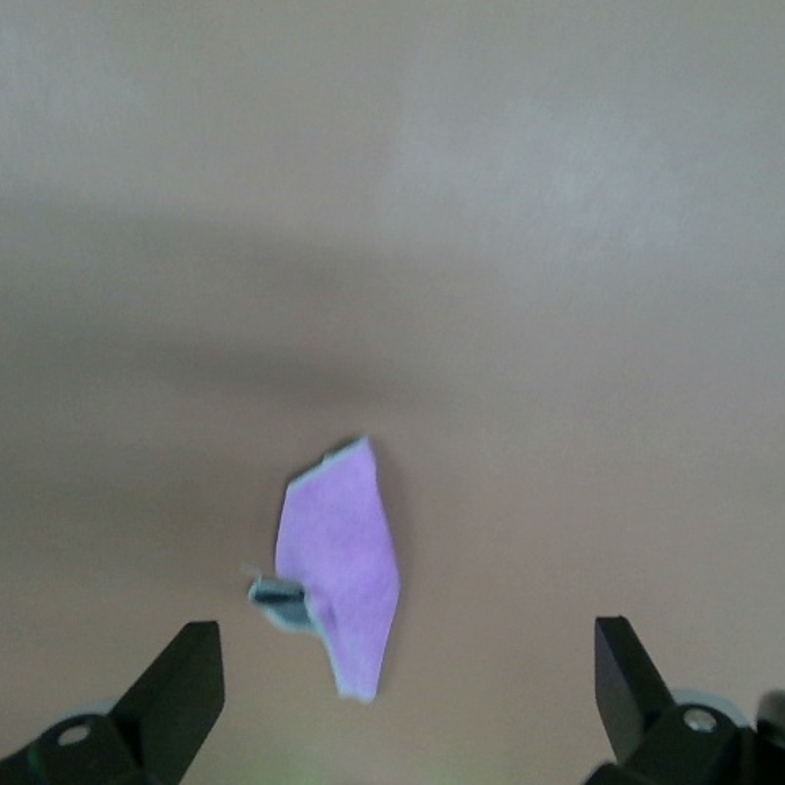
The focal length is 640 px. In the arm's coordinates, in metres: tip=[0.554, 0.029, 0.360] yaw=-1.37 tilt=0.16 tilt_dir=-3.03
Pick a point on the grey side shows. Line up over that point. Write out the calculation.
Grey side shows: pixel (278, 596)
Going straight down, the gripper lands at: (441, 343)
Error right in the picture ≈ -0.148 m
Error up in the picture ≈ -0.227 m
Picture right, in the arm's axes = (cos(yaw), sin(yaw)) = (cos(-1.37), sin(-1.37)) = (0.199, -0.980)
Picture up, in the arm's axes = (-sin(yaw), cos(yaw)) = (0.980, 0.199)
Move = error right * picture right + error up * picture up = -0.148 * (0.199, -0.980) + (-0.227) * (0.980, 0.199) = (-0.252, 0.100) m
Goal = tip + move = (0.554, 0.029) + (-0.252, 0.100) = (0.302, 0.129) m
Length of the move = sqrt((-0.252)^2 + 0.100^2) = 0.271 m
Already lined up (within 0.02 m)? 0.271 >= 0.02, so no
